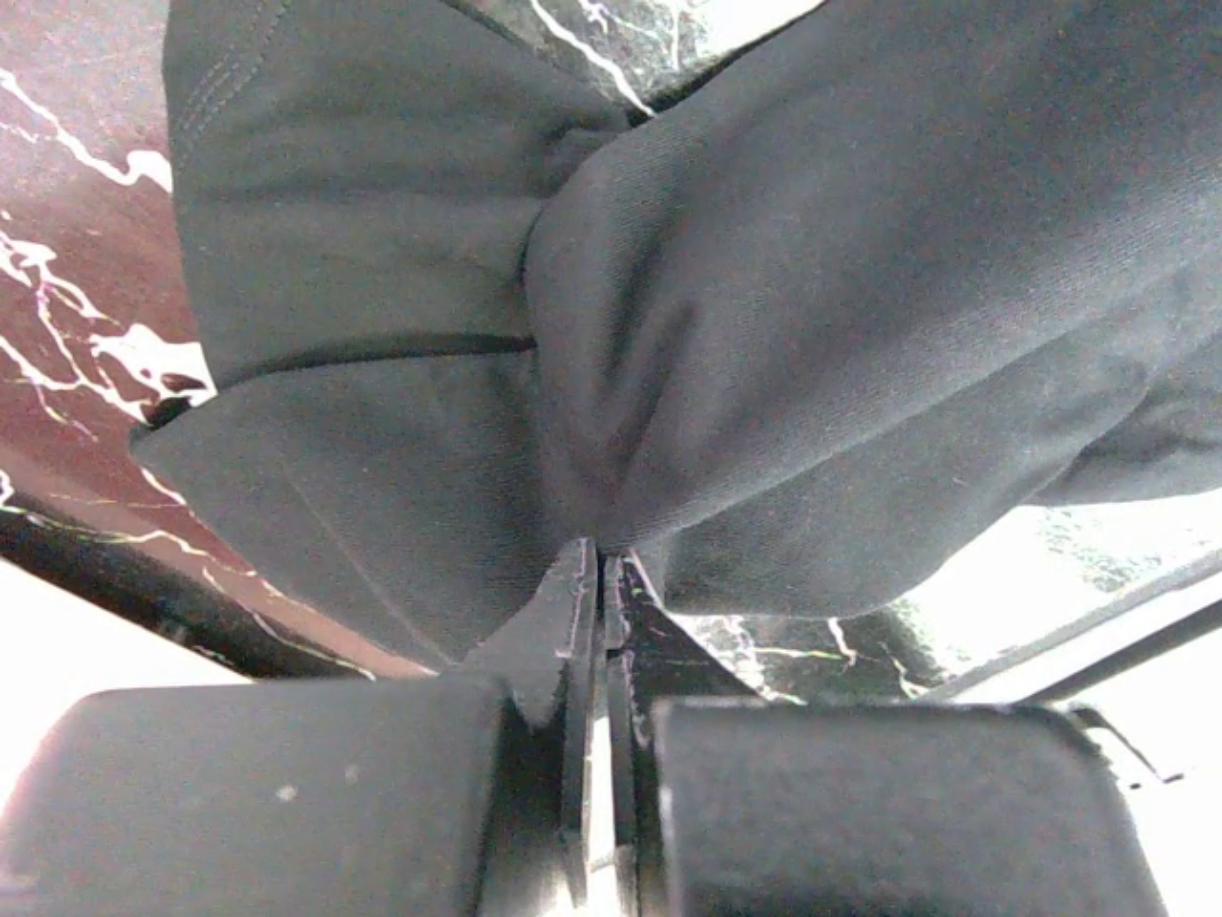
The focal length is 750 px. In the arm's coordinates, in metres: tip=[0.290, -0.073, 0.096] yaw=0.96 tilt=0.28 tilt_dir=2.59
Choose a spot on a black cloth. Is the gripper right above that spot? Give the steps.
Black cloth: pixel (770, 335)
Spot straight below the gripper: (609, 451)
Offset right in the image ~ 0.035 m
Offset up in the image ~ 0.033 m
Image right, in the arm's axes = (cos(yaw), sin(yaw)) = (cos(0.96), sin(0.96)) = (0.574, 0.819)
Image up, in the arm's axes = (-sin(yaw), cos(yaw)) = (-0.819, 0.574)
Move = offset right * image right + offset up * image up = 0.035 * (0.574, 0.819) + 0.033 * (-0.819, 0.574) = (-0.007, 0.048) m
Target = tip + move = (0.290, -0.073) + (-0.007, 0.048) = (0.283, -0.025) m
Length of the move = sqrt((-0.007)**2 + 0.048**2) = 0.049 m
Lined up (within 0.02 m)? 0.049 >= 0.02, so no
